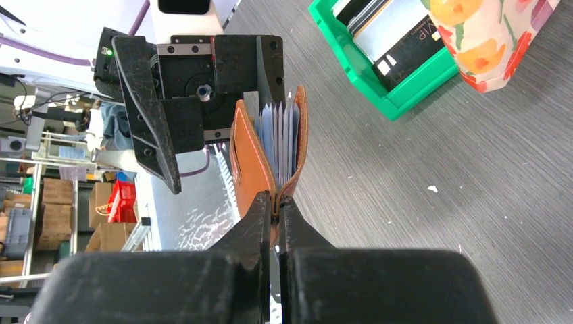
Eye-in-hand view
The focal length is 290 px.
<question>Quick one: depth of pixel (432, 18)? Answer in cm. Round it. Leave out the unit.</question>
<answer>18</answer>
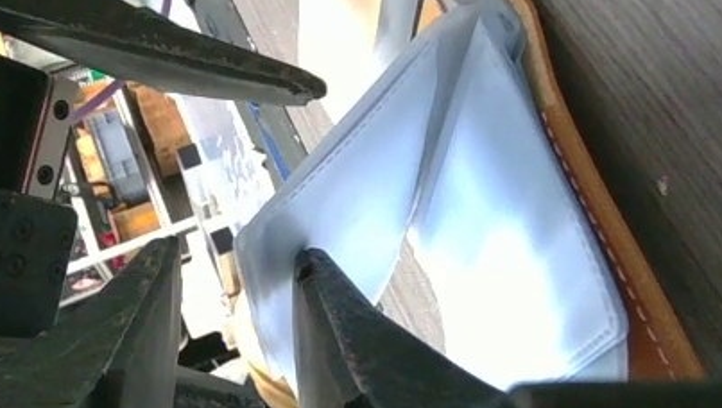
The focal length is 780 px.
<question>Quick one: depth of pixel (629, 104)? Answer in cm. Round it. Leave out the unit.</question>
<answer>12</answer>
